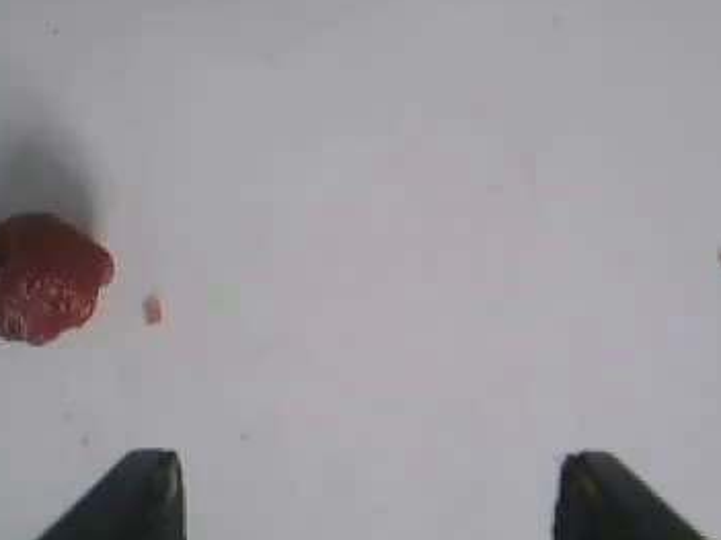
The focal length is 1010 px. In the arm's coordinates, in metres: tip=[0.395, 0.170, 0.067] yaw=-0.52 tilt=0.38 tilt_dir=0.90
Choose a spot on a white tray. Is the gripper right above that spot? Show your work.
White tray: at (420, 83)
Spot straight below the gripper: (332, 407)
Gap right in the picture: about 0.018 m
Gap up in the picture: about 0.068 m
Picture right, in the arm's axes = (cos(yaw), sin(yaw)) = (cos(-0.52), sin(-0.52)) = (0.868, -0.497)
Picture up, in the arm's axes = (-sin(yaw), cos(yaw)) = (0.497, 0.868)
Move = gap right * picture right + gap up * picture up = 0.018 * (0.868, -0.497) + 0.068 * (0.497, 0.868) = (0.049, 0.050) m
New position = tip + move = (0.395, 0.170) + (0.049, 0.050) = (0.444, 0.220) m
Distance to move = sqrt(0.049^2 + 0.050^2) = 0.070 m
Lined up (within 0.02 m)? 0.070 >= 0.02, so no
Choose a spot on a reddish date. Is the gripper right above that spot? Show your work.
Reddish date: at (40, 274)
Spot straight below the gripper: (332, 407)
Gap right in the picture: about -0.054 m
Gap up in the picture: about 0.026 m
Picture right, in the arm's axes = (cos(yaw), sin(yaw)) = (cos(-0.52), sin(-0.52)) = (0.868, -0.497)
Picture up, in the arm's axes = (-sin(yaw), cos(yaw)) = (0.497, 0.868)
Move = gap right * picture right + gap up * picture up = -0.054 * (0.868, -0.497) + 0.026 * (0.497, 0.868) = (-0.034, 0.049) m
New position = tip + move = (0.395, 0.170) + (-0.034, 0.049) = (0.361, 0.219) m
Distance to move = sqrt((-0.034)^2 + 0.049^2) = 0.060 m
Lined up (within 0.02 m)? 0.060 >= 0.02, so no
